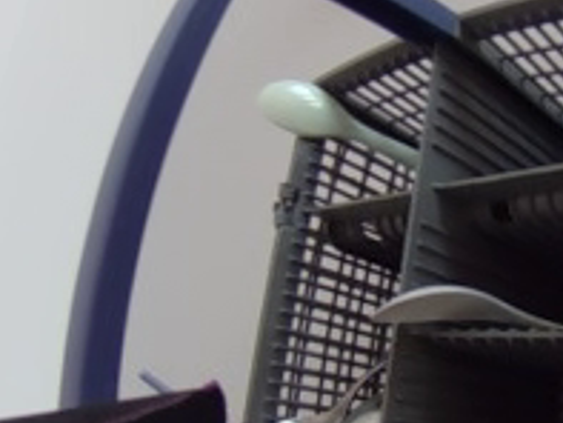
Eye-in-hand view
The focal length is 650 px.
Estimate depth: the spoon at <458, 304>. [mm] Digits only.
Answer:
184
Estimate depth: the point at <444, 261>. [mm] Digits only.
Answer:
211
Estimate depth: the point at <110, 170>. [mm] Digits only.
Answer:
152
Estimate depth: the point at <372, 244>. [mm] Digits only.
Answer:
269
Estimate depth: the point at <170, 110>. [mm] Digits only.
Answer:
151
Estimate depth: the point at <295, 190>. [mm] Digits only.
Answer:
270
